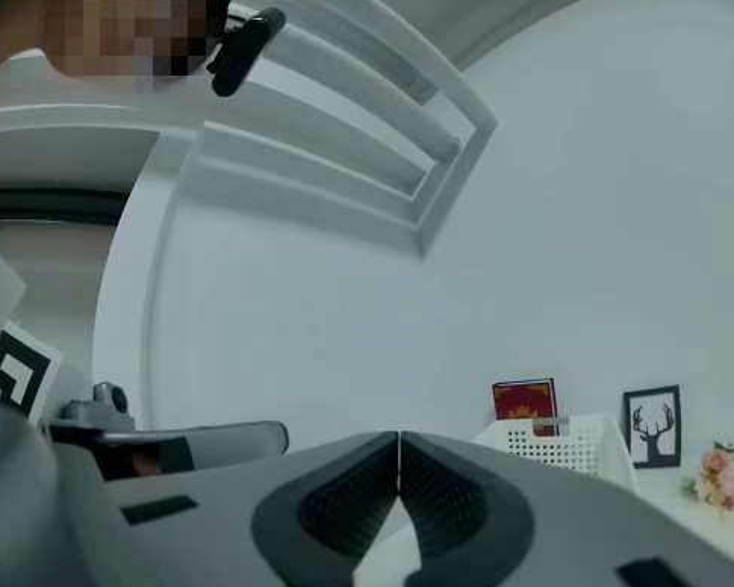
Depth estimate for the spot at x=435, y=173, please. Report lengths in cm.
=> 100.0 centimetres
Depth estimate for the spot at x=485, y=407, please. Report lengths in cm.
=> 66.1 centimetres
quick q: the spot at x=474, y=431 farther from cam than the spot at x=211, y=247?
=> yes
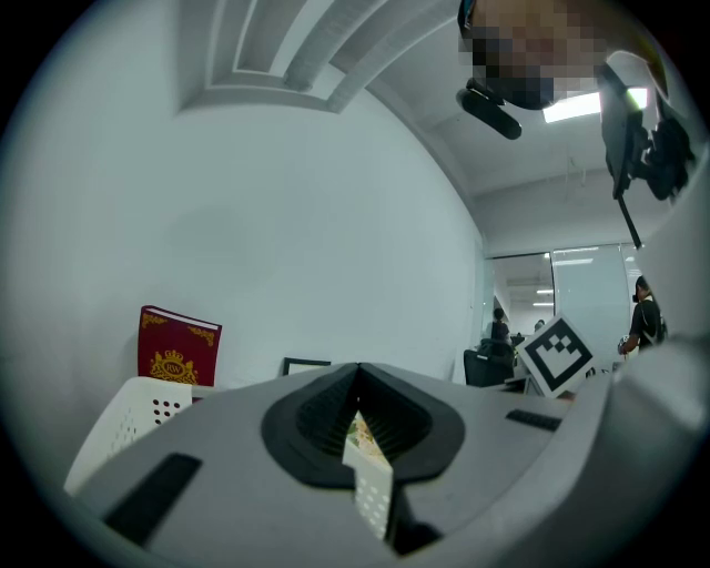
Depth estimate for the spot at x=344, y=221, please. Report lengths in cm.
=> 60.4 centimetres
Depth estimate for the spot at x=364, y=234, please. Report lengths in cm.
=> 66.2 centimetres
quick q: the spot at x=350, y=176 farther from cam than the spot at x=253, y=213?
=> yes
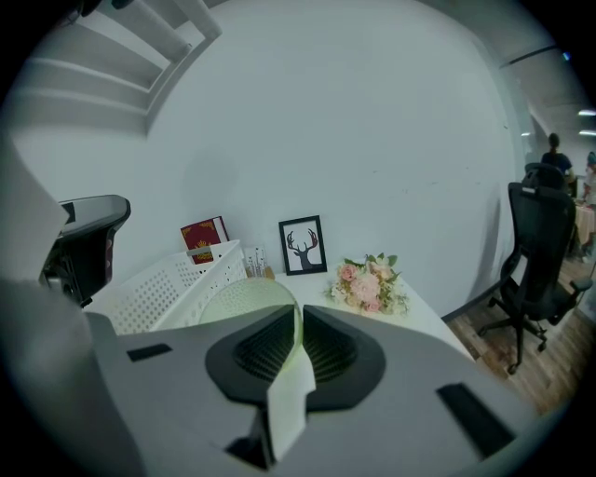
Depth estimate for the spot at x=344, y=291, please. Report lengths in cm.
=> 30.7 centimetres
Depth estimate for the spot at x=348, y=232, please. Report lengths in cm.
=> 49.7 centimetres
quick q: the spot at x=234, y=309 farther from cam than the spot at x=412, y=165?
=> no
